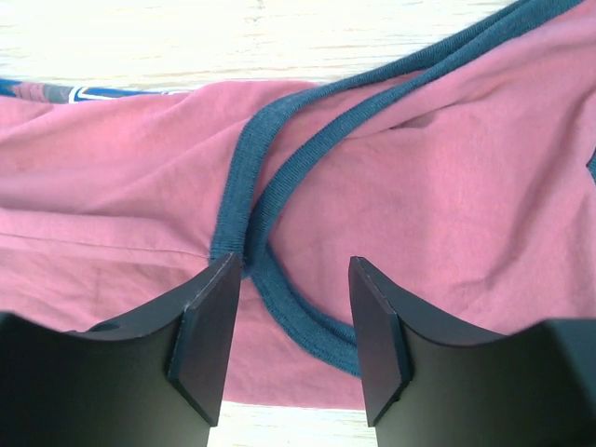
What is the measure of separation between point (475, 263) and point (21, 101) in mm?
301

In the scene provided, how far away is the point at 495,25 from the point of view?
0.206m

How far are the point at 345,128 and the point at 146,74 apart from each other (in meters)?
0.133

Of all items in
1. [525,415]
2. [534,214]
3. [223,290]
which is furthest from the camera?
[534,214]

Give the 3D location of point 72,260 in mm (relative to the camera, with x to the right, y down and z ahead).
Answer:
(-137, 22, 217)

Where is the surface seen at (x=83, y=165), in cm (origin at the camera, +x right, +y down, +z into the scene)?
(-13.3, -3.6, 22.3)

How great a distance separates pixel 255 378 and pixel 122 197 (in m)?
0.131

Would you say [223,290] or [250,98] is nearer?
[223,290]

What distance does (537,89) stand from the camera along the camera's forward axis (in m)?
0.205

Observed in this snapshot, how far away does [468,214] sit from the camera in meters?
0.205

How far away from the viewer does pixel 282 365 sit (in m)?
0.210

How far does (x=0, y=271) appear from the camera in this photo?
223 mm

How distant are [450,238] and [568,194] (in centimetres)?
6.9

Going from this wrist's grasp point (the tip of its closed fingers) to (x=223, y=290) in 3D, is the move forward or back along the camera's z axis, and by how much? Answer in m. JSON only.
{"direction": "back", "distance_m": 0.031}

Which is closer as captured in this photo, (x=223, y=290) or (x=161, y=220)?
(x=223, y=290)

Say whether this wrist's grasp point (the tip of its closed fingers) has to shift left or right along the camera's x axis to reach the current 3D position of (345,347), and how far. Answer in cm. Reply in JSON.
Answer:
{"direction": "right", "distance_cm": 2.8}

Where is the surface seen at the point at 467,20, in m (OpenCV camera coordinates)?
(0.098, -0.118, 0.212)

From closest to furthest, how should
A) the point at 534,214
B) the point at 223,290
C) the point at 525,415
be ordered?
the point at 525,415 < the point at 223,290 < the point at 534,214

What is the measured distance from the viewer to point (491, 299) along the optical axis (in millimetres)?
201

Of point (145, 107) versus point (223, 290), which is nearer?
point (223, 290)

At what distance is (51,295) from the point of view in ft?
0.724

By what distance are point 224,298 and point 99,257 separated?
136 millimetres

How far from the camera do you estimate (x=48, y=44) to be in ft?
0.784

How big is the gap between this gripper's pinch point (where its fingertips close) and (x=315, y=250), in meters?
0.064

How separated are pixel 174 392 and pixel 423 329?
53 mm

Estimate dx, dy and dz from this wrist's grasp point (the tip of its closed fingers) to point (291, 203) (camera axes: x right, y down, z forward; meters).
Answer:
(-0.002, -0.030, 0.066)

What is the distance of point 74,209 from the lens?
219 mm
